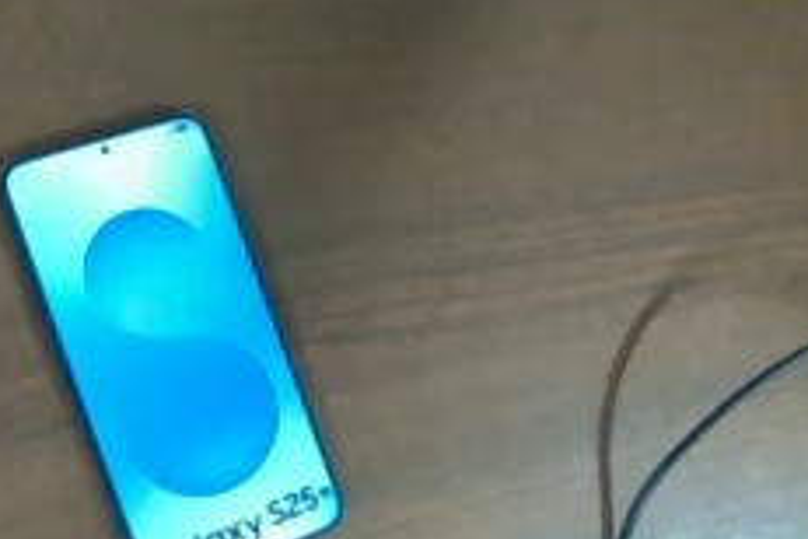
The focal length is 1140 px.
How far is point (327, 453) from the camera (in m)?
0.421
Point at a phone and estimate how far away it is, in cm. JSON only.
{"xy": [120, 204], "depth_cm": 39.7}
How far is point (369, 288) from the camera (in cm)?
43.9
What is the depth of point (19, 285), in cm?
38.8
